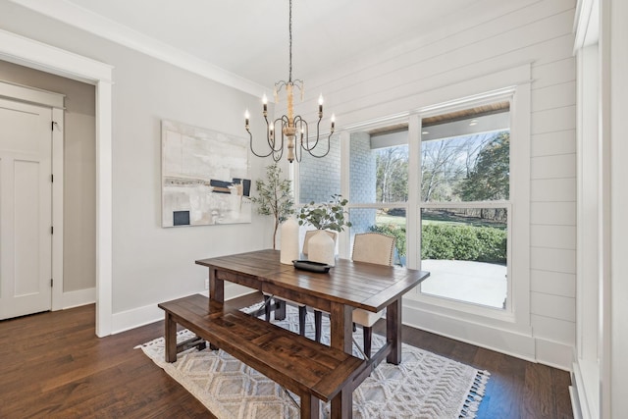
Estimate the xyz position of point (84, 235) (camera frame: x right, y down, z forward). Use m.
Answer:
(-3.06, 0.34, 3.65)

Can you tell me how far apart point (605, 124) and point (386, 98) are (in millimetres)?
2428

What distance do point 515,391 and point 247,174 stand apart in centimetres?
360

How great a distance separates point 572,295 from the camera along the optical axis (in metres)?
2.11

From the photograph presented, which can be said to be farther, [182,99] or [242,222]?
[242,222]

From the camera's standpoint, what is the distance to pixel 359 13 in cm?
257

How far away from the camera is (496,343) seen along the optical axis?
7.93 feet

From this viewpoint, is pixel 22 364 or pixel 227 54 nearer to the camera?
pixel 22 364

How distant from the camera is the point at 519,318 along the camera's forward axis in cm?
232

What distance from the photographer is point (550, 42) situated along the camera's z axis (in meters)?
2.19

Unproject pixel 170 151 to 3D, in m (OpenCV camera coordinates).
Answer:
(-1.66, -0.67, 3.16)

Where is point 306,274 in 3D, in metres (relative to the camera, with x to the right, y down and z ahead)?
(-0.05, 0.48, 2.04)

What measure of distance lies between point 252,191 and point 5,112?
9.36 feet

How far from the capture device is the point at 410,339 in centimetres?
264

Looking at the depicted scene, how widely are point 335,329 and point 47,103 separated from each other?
4.23 metres

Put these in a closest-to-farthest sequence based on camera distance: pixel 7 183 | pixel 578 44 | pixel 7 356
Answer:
1. pixel 578 44
2. pixel 7 356
3. pixel 7 183

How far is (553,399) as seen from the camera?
179 centimetres

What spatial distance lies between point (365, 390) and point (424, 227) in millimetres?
1723

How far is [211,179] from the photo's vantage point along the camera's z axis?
352cm

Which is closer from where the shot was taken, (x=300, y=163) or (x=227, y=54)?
(x=227, y=54)

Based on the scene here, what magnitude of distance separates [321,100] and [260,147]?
2486 millimetres

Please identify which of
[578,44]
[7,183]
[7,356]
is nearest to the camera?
[578,44]

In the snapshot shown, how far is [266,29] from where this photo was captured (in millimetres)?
2828
